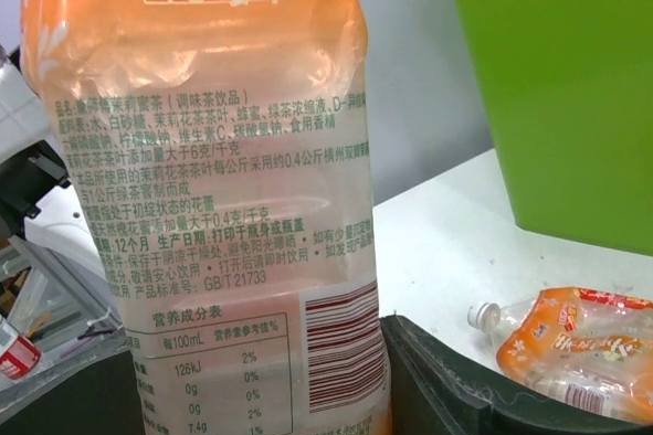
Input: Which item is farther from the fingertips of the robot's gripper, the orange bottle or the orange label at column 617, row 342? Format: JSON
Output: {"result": "orange label"}
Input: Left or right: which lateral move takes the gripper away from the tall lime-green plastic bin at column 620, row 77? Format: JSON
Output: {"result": "left"}
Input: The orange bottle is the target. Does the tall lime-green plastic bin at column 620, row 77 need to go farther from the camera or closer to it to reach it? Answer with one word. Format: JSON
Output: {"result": "closer"}
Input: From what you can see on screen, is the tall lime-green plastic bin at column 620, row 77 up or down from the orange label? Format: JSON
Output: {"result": "up"}
